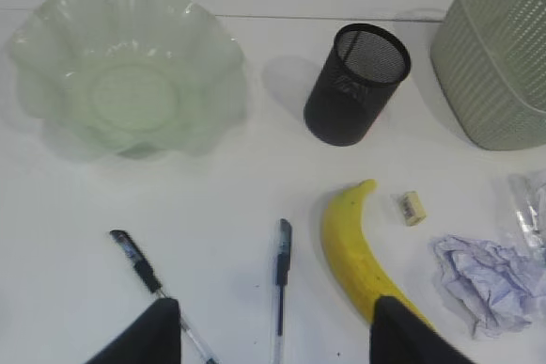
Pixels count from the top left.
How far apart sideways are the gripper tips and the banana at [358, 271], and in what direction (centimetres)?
7.8 cm to the right
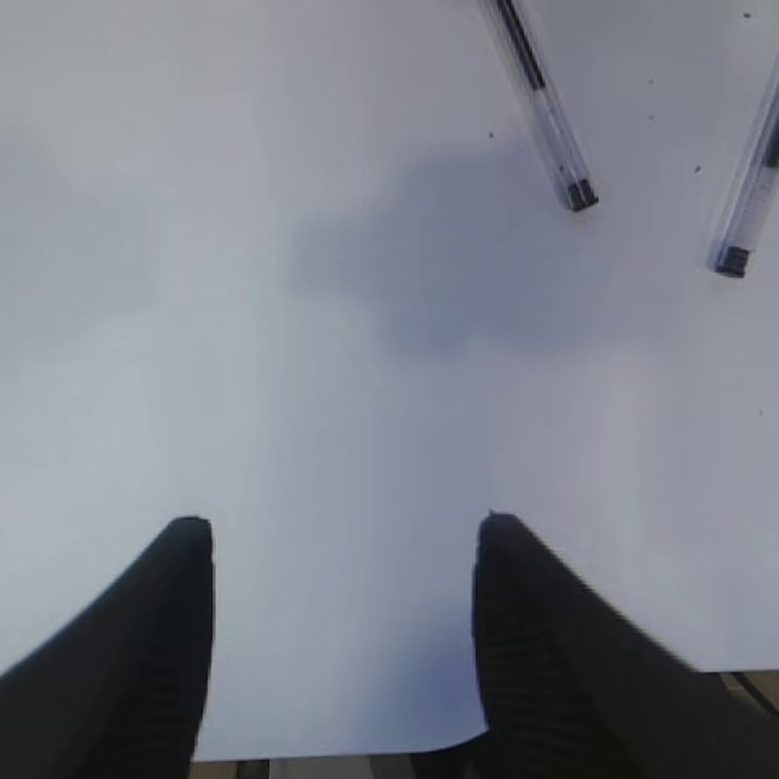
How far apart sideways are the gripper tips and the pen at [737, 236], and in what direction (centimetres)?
13.0 cm to the right
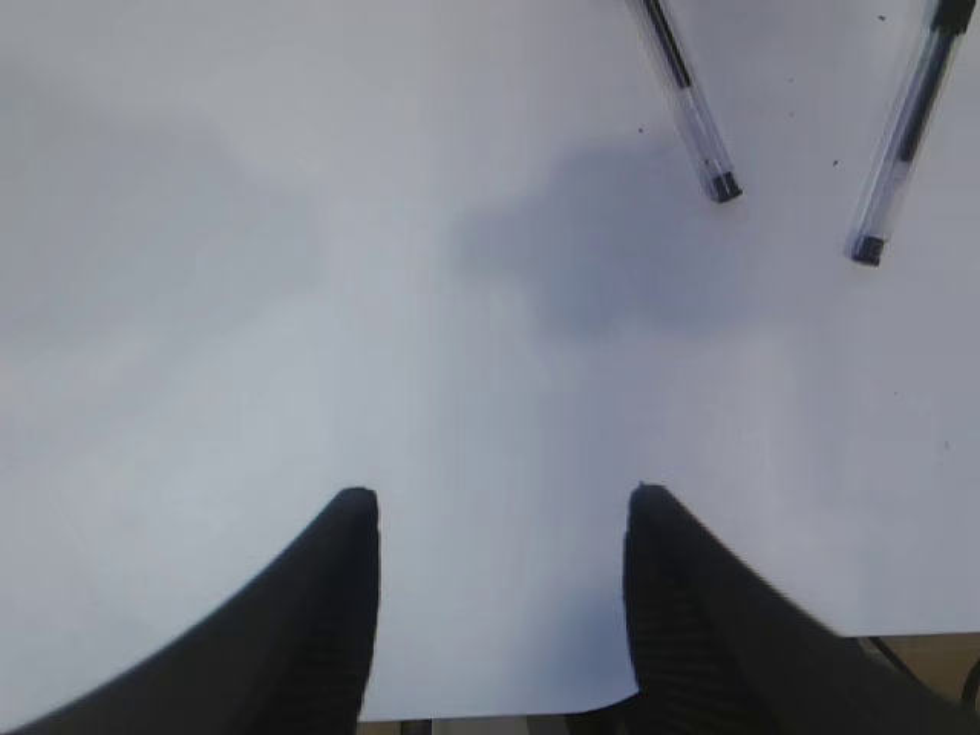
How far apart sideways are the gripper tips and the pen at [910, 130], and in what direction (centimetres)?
14.2 cm to the right
